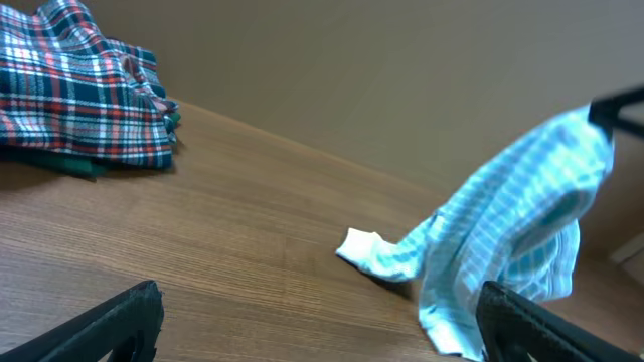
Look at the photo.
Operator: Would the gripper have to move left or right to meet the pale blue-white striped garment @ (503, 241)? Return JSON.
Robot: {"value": "right"}
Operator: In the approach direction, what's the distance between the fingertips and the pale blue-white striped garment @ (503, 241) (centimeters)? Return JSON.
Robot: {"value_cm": 14.5}
